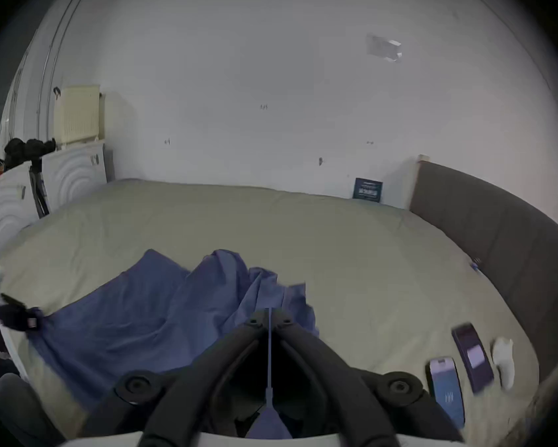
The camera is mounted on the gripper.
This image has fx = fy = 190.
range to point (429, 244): 538 mm
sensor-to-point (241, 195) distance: 877 mm
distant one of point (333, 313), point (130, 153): point (130, 153)
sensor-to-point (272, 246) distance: 489 mm
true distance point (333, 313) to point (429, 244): 511 mm
